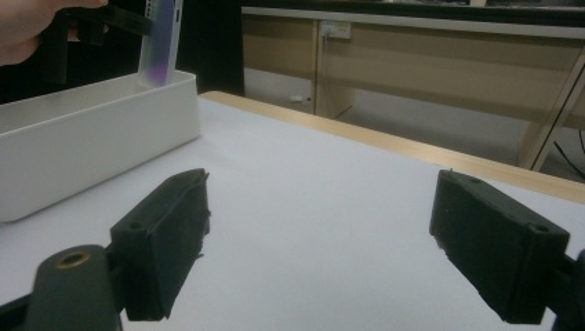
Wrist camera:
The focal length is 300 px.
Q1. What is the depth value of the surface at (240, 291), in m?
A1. I'd say 0.248 m.

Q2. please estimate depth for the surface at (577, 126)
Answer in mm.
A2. Around 1338 mm.

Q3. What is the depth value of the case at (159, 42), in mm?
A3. 414 mm, roughly.

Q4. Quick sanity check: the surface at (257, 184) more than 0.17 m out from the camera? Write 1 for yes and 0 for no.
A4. 1

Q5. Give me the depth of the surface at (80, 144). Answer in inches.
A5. 13.1 in.

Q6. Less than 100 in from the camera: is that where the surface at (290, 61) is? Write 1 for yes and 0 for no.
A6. 1

